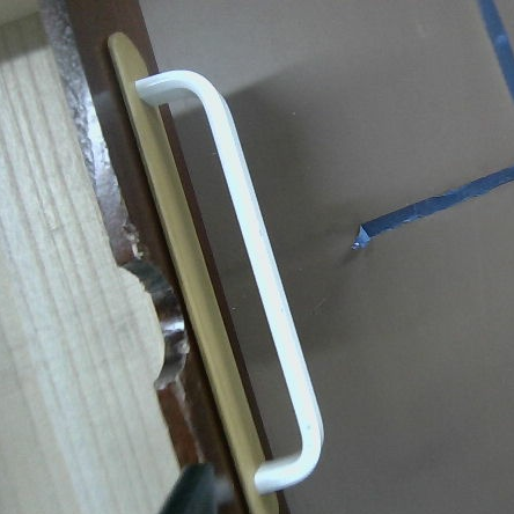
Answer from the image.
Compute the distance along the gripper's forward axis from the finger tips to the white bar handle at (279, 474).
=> 4.5 cm
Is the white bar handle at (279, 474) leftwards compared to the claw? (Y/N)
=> Y
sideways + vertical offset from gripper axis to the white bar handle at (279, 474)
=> 3.4 cm left; 2.2 cm down
